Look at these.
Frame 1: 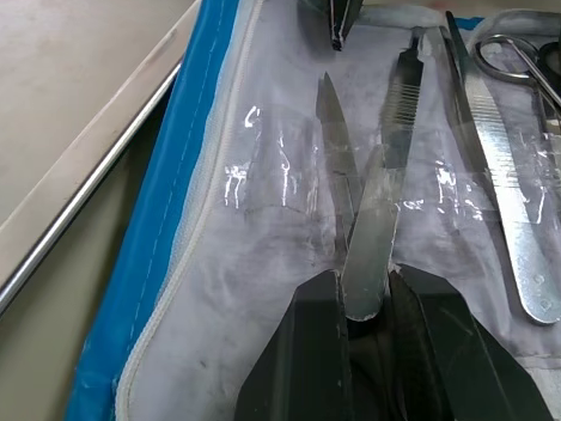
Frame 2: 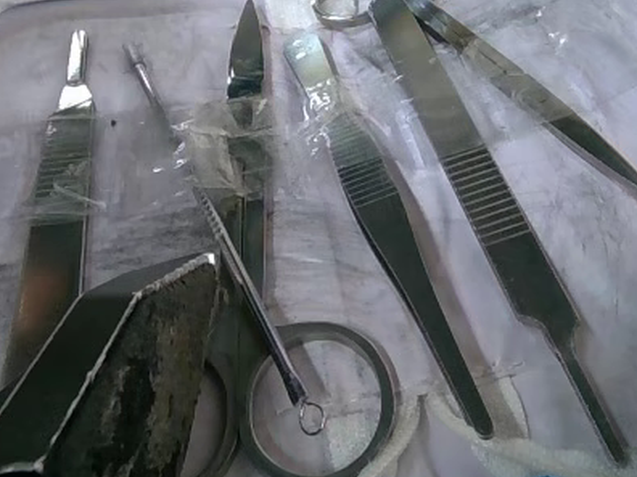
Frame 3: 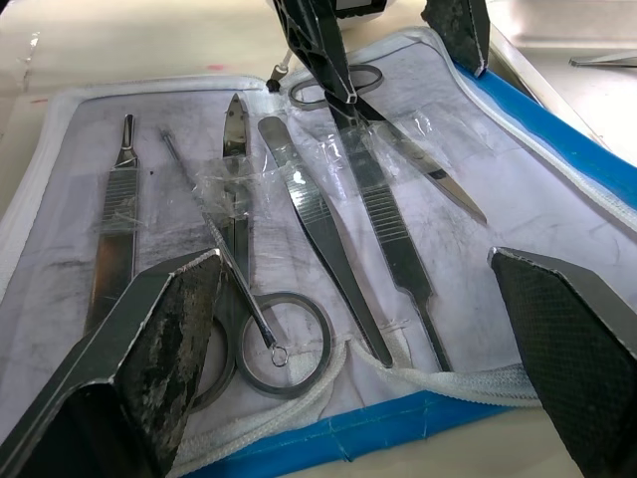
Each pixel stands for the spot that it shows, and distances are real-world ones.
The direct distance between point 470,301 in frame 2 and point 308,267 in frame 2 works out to 0.029 m.
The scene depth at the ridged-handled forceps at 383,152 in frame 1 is 0.128 m.
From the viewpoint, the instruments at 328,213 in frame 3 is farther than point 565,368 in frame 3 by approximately 0.049 m.
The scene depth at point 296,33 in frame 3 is 0.151 m.
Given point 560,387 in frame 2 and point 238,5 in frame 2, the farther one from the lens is point 238,5 in frame 2.
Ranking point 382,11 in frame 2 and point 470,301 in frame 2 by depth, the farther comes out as point 382,11 in frame 2.
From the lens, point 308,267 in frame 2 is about 0.112 m away.
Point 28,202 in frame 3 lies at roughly 0.118 m from the camera.
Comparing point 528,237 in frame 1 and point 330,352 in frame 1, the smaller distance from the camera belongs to point 330,352 in frame 1.
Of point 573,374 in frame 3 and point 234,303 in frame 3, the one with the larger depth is point 234,303 in frame 3.
